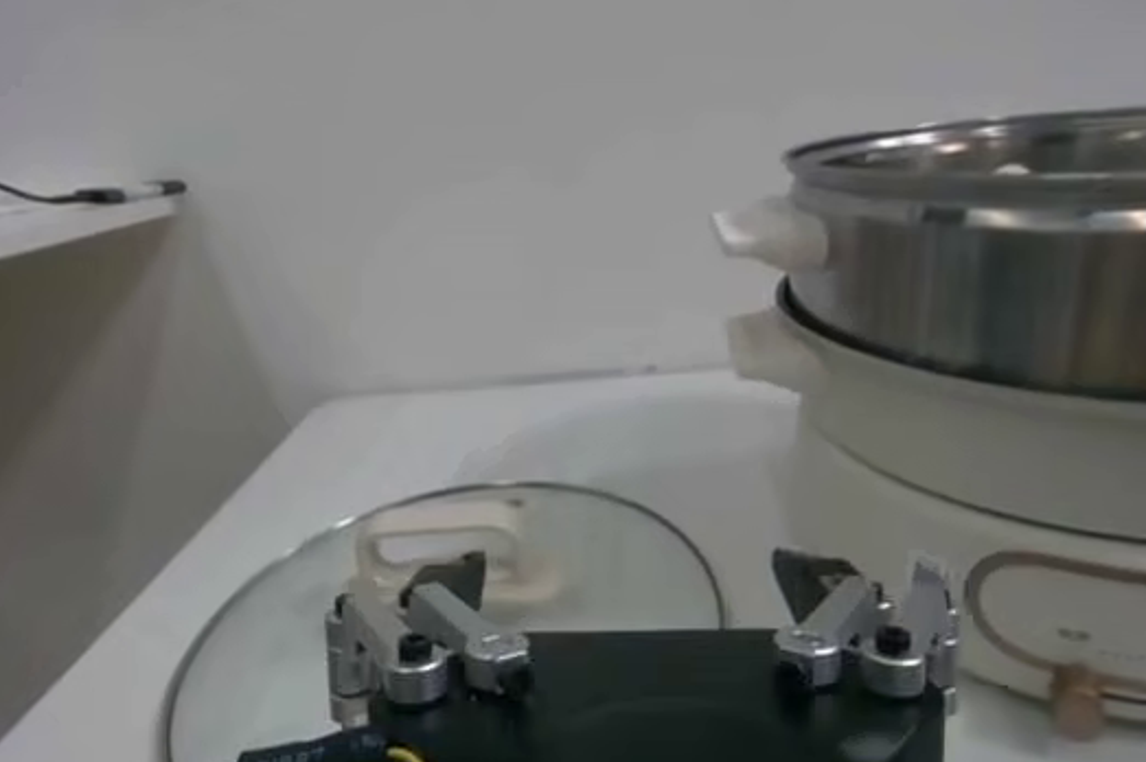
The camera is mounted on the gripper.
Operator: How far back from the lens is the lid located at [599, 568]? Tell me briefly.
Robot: Approximately 16.5 inches.
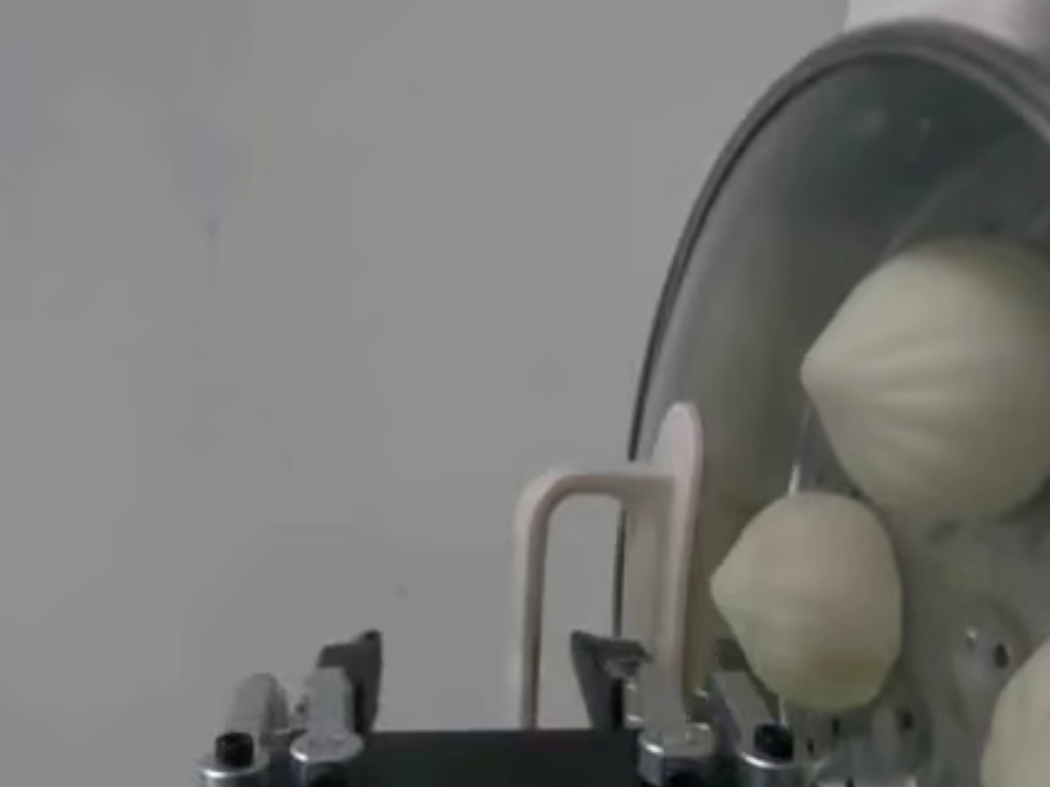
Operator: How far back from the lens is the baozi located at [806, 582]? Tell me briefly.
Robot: Approximately 10.6 inches.
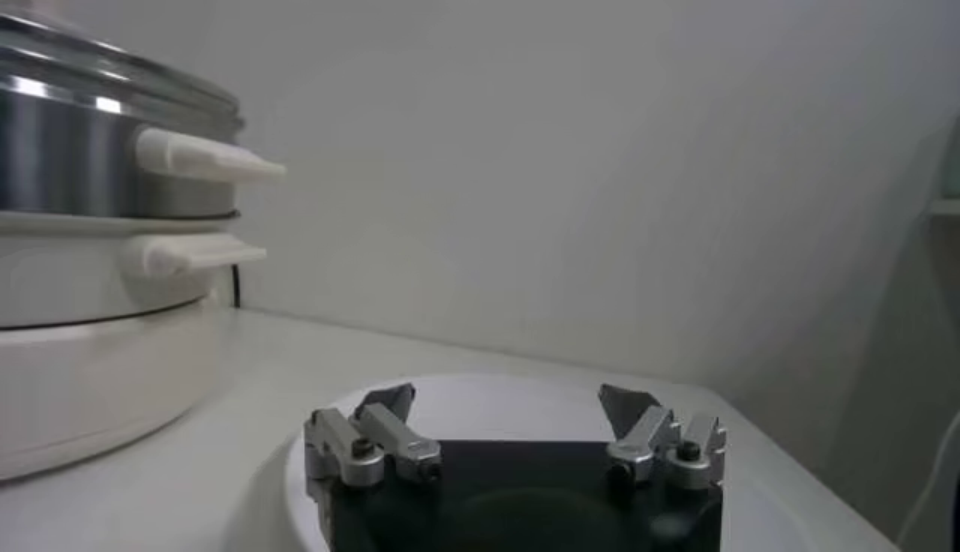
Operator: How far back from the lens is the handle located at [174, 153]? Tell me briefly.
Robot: Approximately 10.8 inches.
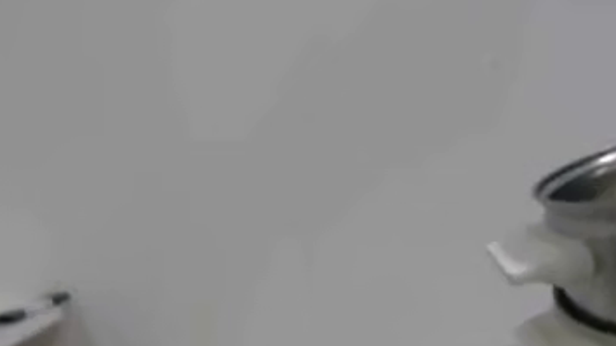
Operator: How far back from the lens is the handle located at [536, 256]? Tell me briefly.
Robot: Approximately 12.5 inches.
